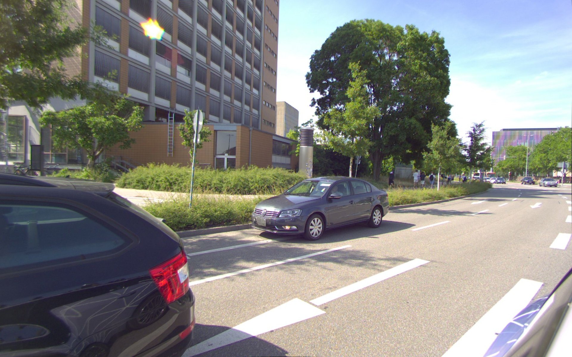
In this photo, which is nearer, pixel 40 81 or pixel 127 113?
pixel 40 81

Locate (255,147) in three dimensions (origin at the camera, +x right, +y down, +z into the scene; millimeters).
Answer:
(-2469, -2464, 27198)

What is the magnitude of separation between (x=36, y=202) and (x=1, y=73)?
578 centimetres

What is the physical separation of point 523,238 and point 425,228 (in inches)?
86.3

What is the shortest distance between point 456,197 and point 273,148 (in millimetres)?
17406

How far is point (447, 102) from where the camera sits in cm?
3024

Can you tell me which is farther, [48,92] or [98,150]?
[98,150]

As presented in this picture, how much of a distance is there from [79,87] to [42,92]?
652 mm

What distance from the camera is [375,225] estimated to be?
866 centimetres

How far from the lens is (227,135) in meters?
27.9

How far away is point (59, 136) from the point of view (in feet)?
69.9

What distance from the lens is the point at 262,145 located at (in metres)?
28.4

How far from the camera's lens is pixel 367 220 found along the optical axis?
829 cm

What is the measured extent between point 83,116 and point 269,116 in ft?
134

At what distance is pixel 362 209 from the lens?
319 inches

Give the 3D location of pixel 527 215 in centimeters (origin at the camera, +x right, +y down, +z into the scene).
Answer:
(998, 157, 1205)

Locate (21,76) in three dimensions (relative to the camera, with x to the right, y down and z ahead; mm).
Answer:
(-4675, -1714, 5303)

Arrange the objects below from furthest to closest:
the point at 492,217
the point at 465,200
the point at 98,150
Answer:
the point at 98,150 > the point at 465,200 > the point at 492,217

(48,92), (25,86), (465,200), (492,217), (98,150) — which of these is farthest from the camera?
(98,150)

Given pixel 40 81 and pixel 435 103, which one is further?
pixel 435 103

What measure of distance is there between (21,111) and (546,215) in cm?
3834

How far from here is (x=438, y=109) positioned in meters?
30.3

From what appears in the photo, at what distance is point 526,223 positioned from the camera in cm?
976
